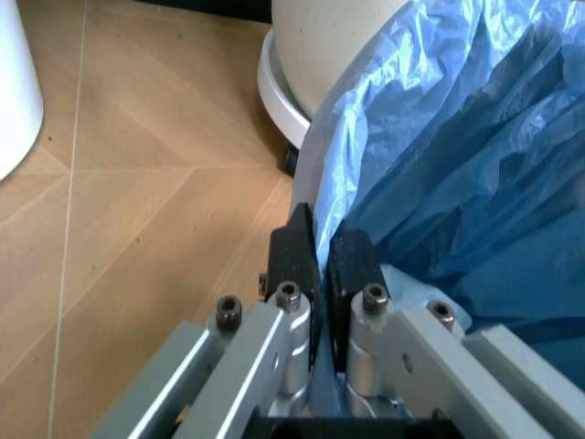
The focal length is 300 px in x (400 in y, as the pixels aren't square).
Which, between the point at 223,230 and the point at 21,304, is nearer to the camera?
the point at 21,304

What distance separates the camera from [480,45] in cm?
13.9

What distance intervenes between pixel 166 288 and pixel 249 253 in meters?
0.141

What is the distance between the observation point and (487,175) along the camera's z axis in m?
0.182

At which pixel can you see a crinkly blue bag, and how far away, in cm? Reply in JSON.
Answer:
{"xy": [457, 174], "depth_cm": 18.7}

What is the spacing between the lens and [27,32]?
585 millimetres

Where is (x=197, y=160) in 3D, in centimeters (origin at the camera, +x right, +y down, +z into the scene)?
(-18.1, -8.8, 57.4)

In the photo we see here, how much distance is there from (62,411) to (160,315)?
132mm

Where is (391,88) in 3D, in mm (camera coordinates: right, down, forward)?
(46, -45, 133)

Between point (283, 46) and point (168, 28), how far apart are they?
379 mm

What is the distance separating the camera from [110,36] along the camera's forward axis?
0.657 metres

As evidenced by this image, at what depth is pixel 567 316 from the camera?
0.178m

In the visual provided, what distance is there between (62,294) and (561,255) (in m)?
0.528

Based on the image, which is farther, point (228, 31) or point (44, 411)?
point (228, 31)

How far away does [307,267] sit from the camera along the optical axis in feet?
0.318

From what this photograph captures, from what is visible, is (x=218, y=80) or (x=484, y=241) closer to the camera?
(x=484, y=241)

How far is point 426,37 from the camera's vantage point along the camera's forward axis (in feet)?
0.425

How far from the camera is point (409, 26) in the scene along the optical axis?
125mm
